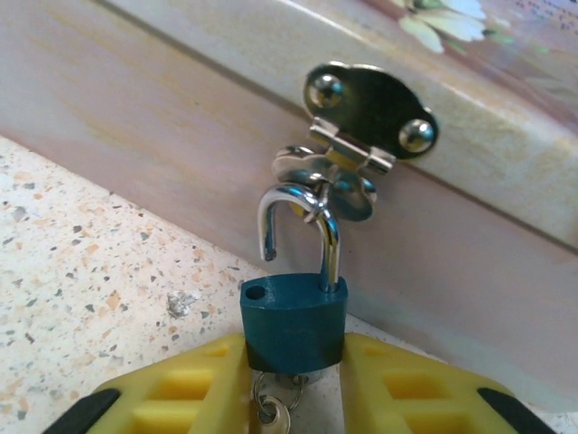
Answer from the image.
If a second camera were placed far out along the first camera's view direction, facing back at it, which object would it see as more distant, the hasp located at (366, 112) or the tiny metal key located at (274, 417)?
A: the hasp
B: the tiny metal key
A: the hasp
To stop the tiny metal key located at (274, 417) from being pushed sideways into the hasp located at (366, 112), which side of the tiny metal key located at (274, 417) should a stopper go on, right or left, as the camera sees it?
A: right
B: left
A: right
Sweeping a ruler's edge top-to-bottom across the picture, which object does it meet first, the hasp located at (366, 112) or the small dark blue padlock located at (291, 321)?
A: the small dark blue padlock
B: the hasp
B: the hasp
